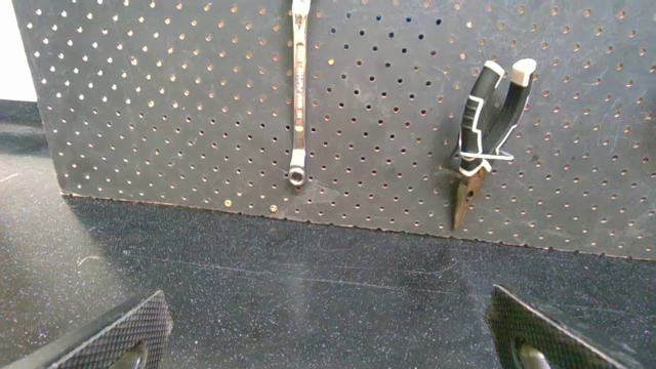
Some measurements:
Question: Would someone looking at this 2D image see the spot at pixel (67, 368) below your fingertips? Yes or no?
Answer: yes

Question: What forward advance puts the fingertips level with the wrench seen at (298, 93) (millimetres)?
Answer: roughly 246 millimetres

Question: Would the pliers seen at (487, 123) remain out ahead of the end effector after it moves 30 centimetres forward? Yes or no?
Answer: no

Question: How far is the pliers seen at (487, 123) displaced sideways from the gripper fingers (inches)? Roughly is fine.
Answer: 5 inches to the right

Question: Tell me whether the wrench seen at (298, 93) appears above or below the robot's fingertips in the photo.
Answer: above

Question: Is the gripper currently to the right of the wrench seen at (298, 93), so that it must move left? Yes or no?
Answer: yes

